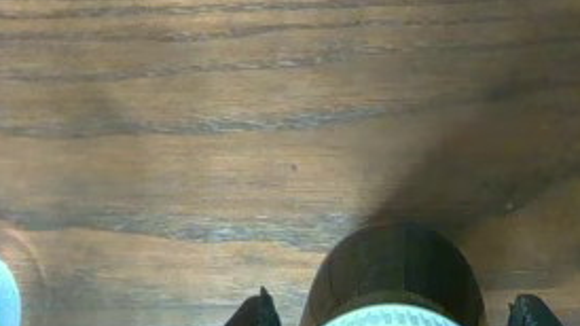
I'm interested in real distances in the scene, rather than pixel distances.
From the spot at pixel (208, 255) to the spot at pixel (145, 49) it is 63 mm.
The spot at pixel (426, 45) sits 190 mm from the camera.
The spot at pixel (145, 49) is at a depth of 207 mm.
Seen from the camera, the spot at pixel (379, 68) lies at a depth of 192 mm.
